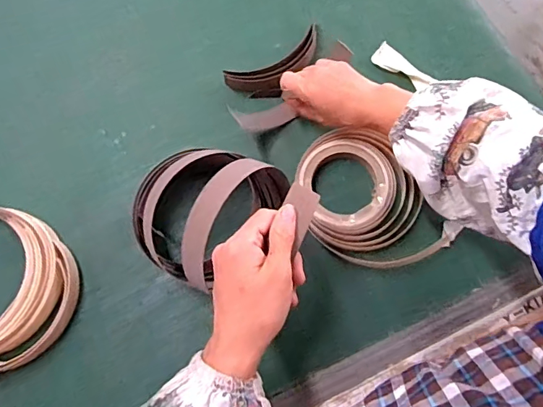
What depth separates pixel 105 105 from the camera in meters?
0.590

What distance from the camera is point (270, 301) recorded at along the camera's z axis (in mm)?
342

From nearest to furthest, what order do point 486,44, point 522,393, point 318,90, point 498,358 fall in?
point 522,393, point 498,358, point 318,90, point 486,44

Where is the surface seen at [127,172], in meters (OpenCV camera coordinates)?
(-0.175, -0.042, 0.578)

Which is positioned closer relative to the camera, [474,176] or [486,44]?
[474,176]

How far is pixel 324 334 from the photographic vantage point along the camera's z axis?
1.602ft

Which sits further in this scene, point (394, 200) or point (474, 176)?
point (394, 200)

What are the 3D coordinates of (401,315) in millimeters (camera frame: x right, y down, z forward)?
(142, 119, 496)

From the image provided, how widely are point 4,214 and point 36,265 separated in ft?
0.225

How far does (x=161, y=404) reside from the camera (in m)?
0.341

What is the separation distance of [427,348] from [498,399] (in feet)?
0.770

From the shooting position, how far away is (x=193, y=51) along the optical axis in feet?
1.985

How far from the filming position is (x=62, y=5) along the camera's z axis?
623 millimetres

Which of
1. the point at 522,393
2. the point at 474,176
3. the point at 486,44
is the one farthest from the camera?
the point at 486,44

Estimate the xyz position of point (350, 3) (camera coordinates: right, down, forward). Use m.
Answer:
(0.112, -0.283, 0.596)

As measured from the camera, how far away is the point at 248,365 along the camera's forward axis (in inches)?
13.45

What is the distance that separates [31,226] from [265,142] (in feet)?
0.898

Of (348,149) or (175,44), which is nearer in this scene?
(348,149)

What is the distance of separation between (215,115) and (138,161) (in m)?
0.111

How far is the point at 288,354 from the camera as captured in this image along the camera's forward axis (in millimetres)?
484

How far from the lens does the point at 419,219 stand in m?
0.512

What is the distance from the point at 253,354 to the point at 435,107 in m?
0.269

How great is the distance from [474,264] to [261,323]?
282 mm
